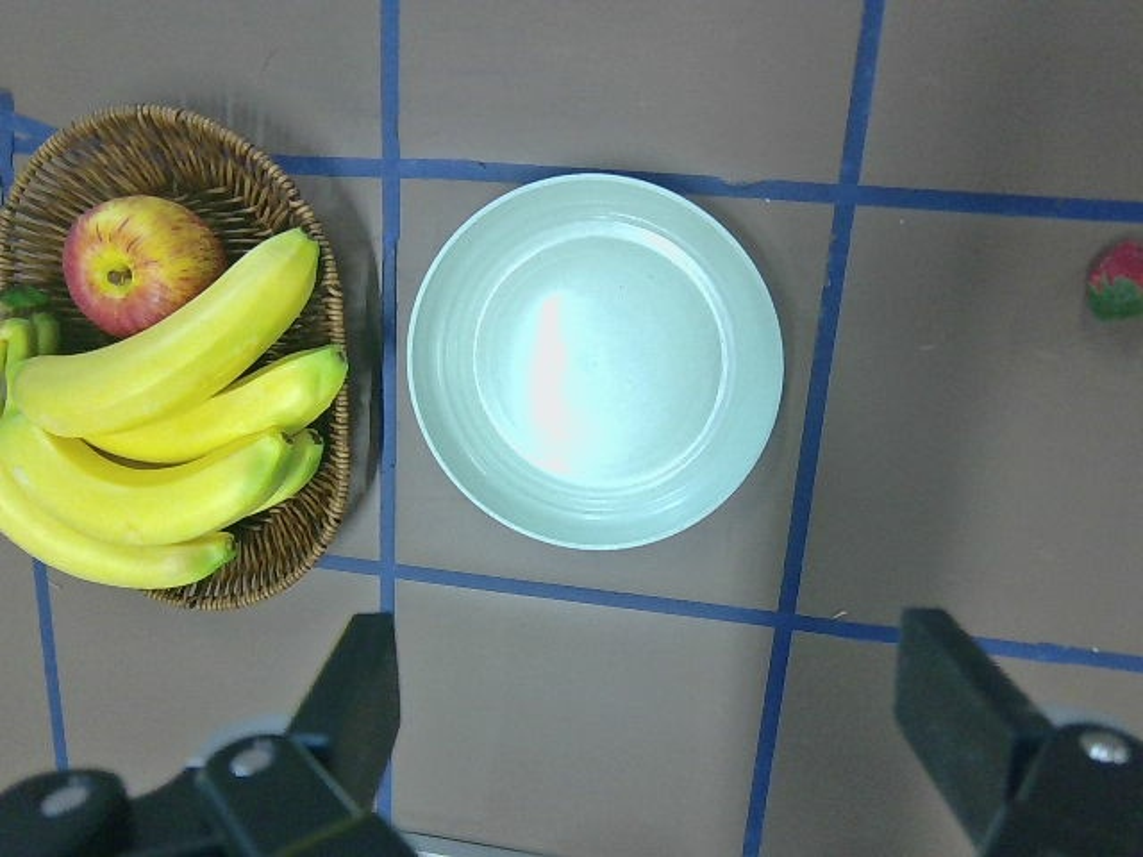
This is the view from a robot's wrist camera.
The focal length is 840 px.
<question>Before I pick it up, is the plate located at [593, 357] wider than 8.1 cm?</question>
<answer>yes</answer>
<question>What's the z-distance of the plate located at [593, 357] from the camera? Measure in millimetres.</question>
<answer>448 mm</answer>
